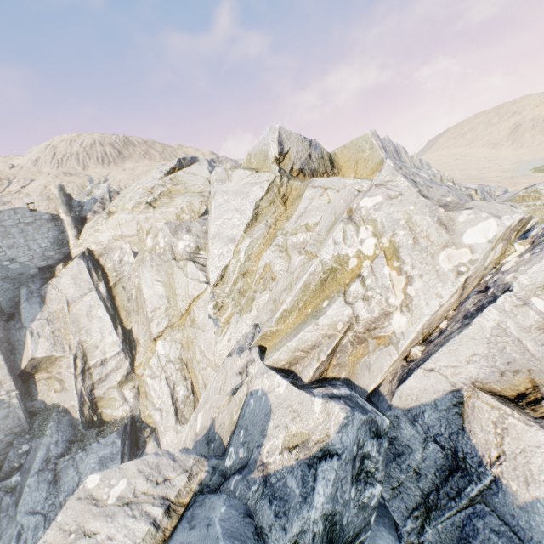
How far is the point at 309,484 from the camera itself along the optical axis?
16.5 ft

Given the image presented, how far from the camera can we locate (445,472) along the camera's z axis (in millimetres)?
5215

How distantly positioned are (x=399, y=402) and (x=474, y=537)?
86.6 inches

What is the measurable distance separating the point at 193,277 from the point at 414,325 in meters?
12.6

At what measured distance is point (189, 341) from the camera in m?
15.8

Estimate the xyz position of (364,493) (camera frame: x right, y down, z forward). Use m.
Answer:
(1.72, 4.13, 5.07)

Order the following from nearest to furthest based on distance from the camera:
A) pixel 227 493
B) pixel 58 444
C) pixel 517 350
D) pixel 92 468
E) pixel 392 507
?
1. pixel 517 350
2. pixel 392 507
3. pixel 227 493
4. pixel 92 468
5. pixel 58 444

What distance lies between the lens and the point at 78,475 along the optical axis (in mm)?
16625

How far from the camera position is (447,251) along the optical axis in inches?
261

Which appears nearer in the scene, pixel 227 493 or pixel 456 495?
pixel 456 495

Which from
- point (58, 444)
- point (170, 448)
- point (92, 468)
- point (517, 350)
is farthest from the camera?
point (58, 444)

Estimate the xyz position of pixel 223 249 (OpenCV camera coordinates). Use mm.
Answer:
(-2713, -1273, 15367)

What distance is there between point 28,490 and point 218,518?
19089 millimetres

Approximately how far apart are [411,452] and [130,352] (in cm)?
1939

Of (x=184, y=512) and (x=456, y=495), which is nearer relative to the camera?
(x=456, y=495)

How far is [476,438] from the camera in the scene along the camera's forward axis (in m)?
4.96

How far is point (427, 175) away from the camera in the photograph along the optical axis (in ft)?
39.7

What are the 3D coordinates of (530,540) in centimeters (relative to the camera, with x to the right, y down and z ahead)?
(369, 383, 388)

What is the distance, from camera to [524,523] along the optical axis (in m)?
4.00

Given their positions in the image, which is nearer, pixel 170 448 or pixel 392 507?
pixel 392 507

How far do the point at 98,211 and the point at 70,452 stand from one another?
18554mm

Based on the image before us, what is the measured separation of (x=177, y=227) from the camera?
18.6 metres

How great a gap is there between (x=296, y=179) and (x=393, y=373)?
12.4 metres
